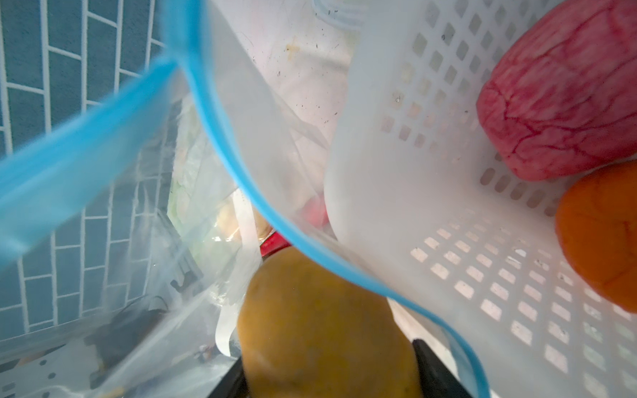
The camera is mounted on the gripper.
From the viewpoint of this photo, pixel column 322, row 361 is 6.3cm away.
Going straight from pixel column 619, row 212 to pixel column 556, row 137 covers 3.4cm.
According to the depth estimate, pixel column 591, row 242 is 9.0cm from the camera.
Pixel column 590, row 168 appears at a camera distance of 9.6cm.
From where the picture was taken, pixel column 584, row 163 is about 9.4cm away.
